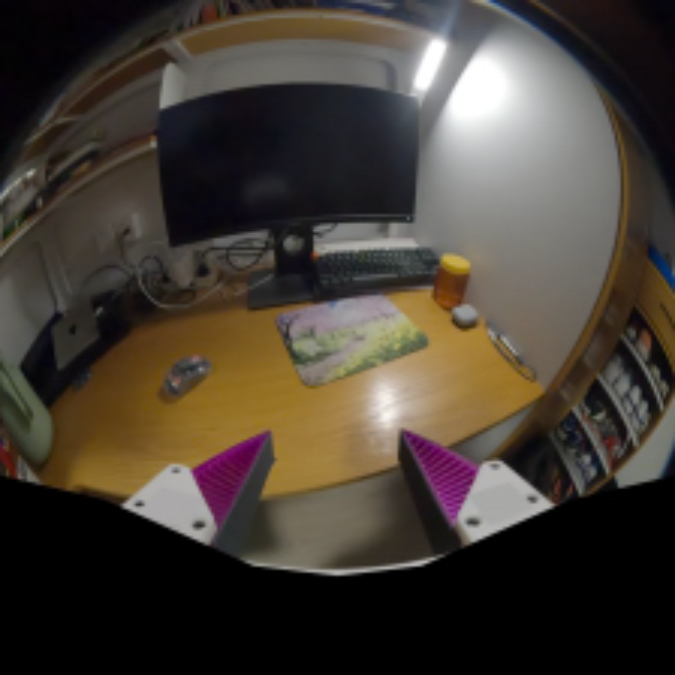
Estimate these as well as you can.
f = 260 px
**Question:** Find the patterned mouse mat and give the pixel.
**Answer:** column 354, row 335

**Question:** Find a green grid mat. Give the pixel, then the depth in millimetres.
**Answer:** no green grid mat in view

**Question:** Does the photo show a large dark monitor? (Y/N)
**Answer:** Y

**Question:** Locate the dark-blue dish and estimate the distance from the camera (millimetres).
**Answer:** dark-blue dish not visible

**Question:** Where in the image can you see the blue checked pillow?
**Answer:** not in view

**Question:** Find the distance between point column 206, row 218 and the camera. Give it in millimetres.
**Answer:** around 447 millimeters

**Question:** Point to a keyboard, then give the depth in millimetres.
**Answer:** column 369, row 266, 636 millimeters

